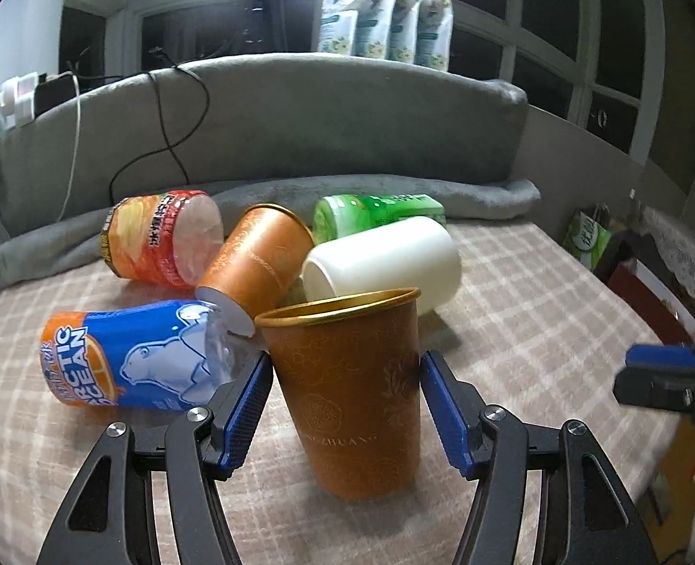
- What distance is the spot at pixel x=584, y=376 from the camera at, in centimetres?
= 18.0
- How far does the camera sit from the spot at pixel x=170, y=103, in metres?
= 0.228
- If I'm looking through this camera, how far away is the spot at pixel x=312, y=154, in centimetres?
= 32.1
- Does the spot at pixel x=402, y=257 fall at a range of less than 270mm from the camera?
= yes
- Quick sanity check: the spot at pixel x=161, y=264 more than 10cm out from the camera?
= yes
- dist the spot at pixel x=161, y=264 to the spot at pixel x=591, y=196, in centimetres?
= 84.2
